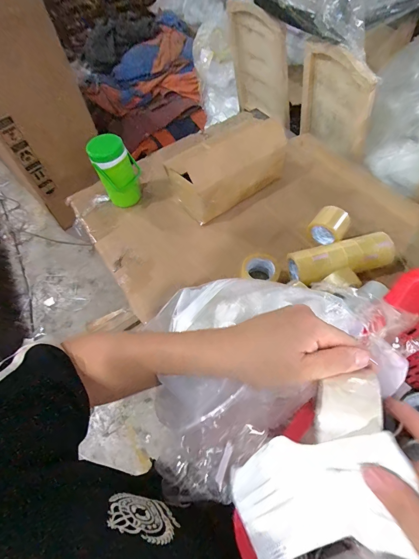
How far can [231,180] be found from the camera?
3.347 feet

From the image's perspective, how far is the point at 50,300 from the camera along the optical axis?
1.70 m

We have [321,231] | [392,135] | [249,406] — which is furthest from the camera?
[392,135]

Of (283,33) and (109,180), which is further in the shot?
(283,33)

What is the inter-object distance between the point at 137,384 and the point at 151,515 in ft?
0.42

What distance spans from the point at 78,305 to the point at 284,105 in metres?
1.55

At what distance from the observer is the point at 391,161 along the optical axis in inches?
42.93

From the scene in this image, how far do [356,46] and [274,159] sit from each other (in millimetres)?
429

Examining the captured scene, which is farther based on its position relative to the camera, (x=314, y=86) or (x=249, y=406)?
(x=314, y=86)

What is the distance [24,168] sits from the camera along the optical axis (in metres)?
1.67

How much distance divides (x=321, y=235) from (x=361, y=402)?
0.78 m

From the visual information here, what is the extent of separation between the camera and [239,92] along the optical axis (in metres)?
1.75

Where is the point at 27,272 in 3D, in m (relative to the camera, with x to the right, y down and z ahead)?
(-1.042, -0.039, 1.709)

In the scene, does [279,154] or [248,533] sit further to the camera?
[279,154]

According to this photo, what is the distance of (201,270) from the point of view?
3.190 ft

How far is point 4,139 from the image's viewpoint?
1422 millimetres

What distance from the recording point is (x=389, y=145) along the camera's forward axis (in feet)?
3.57

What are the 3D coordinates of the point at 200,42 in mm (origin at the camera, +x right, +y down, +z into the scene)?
(-65, -1725, 2168)

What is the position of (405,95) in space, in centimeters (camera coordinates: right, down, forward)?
(74.8, -70.1, 113.7)

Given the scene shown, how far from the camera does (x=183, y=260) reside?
964mm

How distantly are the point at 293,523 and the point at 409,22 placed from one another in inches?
69.96

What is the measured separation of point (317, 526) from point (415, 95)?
139.5 centimetres

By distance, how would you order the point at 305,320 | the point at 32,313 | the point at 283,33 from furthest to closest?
1. the point at 32,313
2. the point at 283,33
3. the point at 305,320
